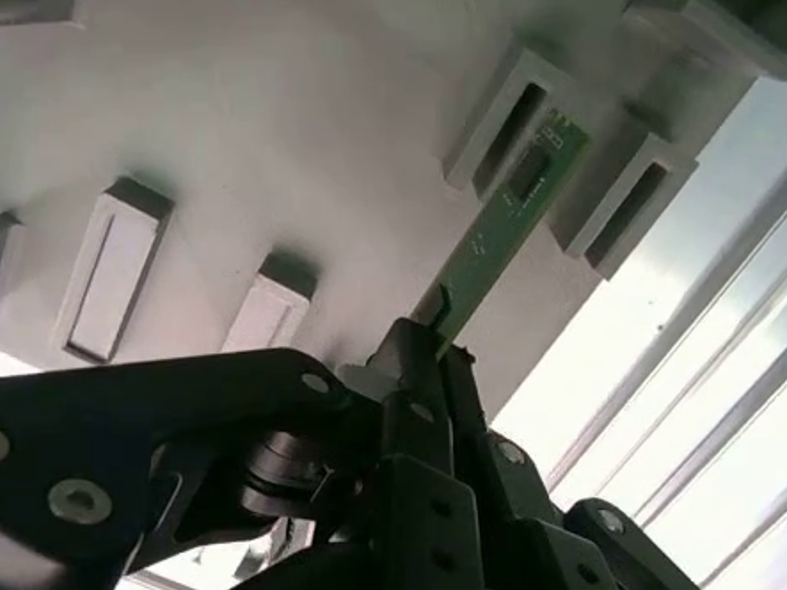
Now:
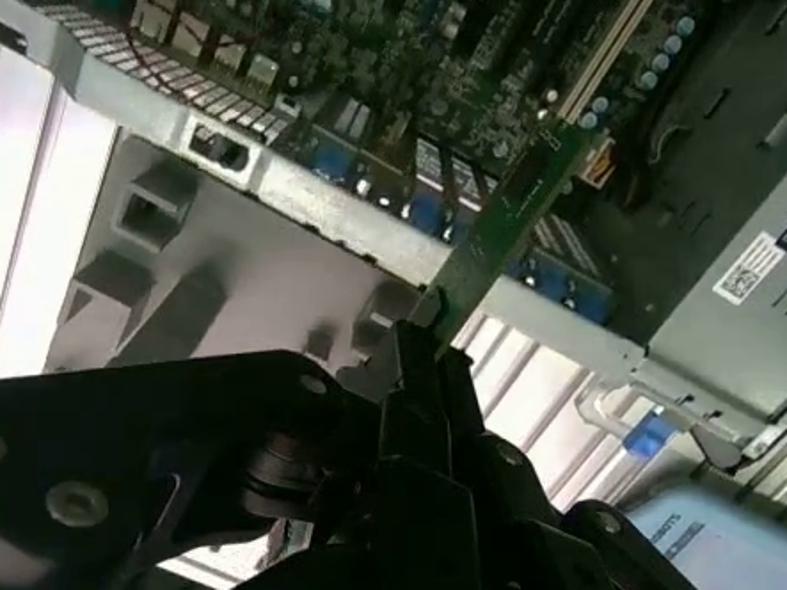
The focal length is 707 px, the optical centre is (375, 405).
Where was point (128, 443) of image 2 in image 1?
on the gripper
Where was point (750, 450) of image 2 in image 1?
out of view
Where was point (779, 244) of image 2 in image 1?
out of view
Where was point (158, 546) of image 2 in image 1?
on the gripper
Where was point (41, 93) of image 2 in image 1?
out of view
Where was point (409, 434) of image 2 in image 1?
on the gripper
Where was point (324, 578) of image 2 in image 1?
on the gripper
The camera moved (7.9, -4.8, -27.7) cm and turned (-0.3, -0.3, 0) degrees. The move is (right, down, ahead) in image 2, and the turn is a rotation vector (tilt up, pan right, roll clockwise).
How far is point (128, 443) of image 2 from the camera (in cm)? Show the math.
In image 1: it moves with the camera, so can't triangulate
Estimated depth ~ 8.5 cm
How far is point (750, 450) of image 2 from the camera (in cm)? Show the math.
In image 1: out of view, so can't triangulate
Estimated depth ~ 28.9 cm
